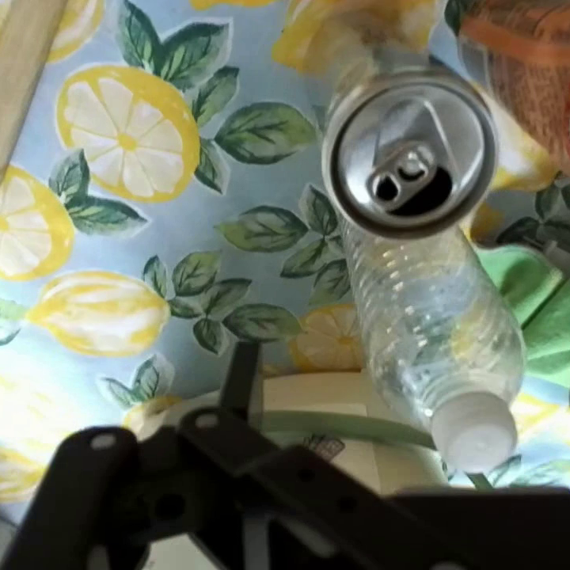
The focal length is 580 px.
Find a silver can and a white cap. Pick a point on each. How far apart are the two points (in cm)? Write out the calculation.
Silver can: pixel (408, 139), depth ≈ 17.9 cm
White cap: pixel (472, 420), depth ≈ 19.2 cm
Offset in the image plane ≈ 9.3 cm
Depth offset = 19.2 - 17.9 = 1.3 cm
Total distance = √(offset in the image plane² + depth offset²) = √(9.3² + 1.3²) = 9.4 cm
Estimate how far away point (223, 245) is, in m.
0.363
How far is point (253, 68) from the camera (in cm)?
30.8
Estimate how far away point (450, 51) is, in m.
0.309
